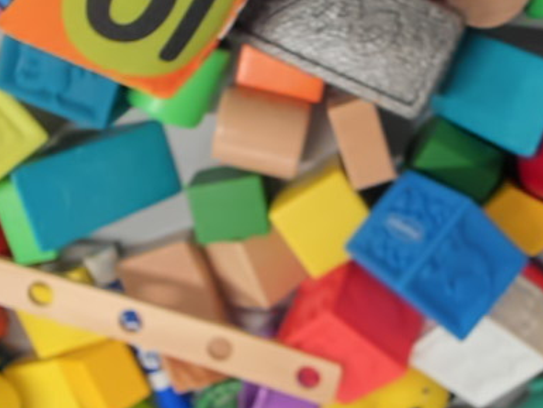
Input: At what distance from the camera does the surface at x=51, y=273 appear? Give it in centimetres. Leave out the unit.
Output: 38.9
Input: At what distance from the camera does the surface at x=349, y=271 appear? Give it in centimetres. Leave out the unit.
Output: 38.0
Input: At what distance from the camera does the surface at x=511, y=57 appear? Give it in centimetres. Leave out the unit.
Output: 33.9
